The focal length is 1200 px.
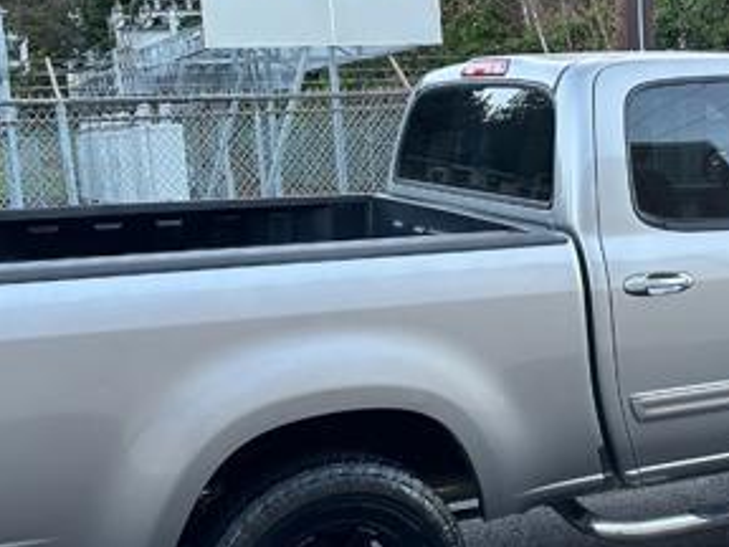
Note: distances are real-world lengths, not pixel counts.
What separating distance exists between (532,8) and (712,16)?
5.36 metres

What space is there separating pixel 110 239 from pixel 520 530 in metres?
2.02

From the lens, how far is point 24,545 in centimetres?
311

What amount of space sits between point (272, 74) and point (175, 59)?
187cm

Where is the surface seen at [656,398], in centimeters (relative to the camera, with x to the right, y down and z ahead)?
(90, 39, 363)

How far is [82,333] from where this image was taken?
305 centimetres

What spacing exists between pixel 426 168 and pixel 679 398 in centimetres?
160

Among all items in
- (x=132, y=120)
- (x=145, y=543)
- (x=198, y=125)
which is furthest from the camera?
(x=198, y=125)

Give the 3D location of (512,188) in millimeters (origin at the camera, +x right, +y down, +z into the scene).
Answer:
(506, -290, 4083)

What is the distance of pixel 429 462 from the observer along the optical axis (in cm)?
376

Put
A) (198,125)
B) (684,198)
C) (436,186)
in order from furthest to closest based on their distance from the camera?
(198,125) → (436,186) → (684,198)

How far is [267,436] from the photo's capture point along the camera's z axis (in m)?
3.38

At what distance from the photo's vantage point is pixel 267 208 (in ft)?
16.2

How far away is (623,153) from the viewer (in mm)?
3724

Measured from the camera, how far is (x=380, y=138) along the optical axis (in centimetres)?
1058

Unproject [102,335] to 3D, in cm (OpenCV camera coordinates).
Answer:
(-63, 15, 307)

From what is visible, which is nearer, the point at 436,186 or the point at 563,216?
the point at 563,216

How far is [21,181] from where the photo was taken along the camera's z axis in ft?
33.8

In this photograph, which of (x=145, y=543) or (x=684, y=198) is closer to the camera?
(x=145, y=543)

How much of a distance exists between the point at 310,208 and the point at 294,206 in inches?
2.8

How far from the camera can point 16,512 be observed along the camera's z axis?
10.1 ft

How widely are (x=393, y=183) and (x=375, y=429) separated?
173 cm

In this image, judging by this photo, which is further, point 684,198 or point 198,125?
point 198,125
